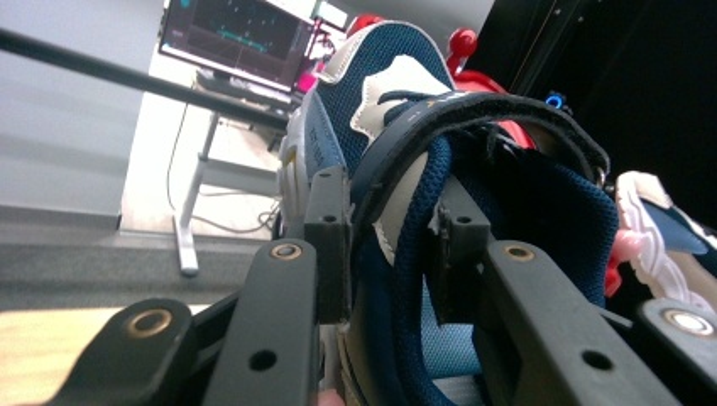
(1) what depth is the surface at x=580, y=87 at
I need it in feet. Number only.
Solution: 4.8
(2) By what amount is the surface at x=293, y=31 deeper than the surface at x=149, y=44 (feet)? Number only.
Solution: 1.0
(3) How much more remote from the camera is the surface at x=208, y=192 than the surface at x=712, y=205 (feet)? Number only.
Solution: 3.3
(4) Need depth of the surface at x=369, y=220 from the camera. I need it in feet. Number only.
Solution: 0.3
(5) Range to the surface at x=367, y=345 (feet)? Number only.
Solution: 0.3
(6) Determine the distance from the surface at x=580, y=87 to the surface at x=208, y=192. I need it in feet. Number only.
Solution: 6.5
